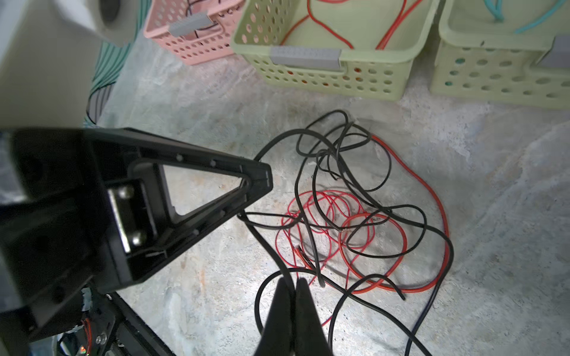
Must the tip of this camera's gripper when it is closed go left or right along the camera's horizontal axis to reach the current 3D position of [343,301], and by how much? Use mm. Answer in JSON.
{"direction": "right", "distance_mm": 53}

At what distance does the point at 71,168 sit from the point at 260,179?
7.5 centimetres

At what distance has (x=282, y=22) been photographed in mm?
309

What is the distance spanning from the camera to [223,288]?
26.5 cm

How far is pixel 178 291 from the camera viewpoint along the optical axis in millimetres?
291

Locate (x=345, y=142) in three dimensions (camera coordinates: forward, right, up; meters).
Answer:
(0.249, 0.066, 0.038)

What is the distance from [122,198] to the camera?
8.4 centimetres

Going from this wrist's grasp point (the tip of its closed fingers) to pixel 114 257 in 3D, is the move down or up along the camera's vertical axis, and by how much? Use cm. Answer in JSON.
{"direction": "up", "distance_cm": 1.8}

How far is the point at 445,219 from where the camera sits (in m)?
0.192

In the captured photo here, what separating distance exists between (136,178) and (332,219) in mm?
190

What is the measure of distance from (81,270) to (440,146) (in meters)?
0.278

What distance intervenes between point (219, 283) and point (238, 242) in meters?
0.057

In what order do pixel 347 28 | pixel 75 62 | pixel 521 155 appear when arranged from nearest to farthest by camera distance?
pixel 75 62, pixel 521 155, pixel 347 28

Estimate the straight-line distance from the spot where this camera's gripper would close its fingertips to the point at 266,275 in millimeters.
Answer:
169

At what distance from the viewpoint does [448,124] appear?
211 millimetres

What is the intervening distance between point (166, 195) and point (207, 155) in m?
0.035

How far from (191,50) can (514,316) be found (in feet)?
1.712

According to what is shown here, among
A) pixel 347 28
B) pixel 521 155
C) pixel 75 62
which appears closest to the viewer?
pixel 75 62

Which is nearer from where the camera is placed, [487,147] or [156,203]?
[156,203]

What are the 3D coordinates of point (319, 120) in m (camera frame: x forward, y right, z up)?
(0.268, 0.036, 0.069)

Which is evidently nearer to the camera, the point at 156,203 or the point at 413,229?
the point at 156,203

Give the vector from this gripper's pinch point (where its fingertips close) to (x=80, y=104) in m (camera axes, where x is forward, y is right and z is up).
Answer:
(0.006, -0.105, 0.084)

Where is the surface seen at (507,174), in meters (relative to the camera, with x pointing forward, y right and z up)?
(0.184, 0.197, 0.001)

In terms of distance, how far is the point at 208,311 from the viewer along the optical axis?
0.265 m

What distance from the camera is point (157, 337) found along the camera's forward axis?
289mm

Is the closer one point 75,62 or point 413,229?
point 75,62

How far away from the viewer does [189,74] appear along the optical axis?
15.89 inches
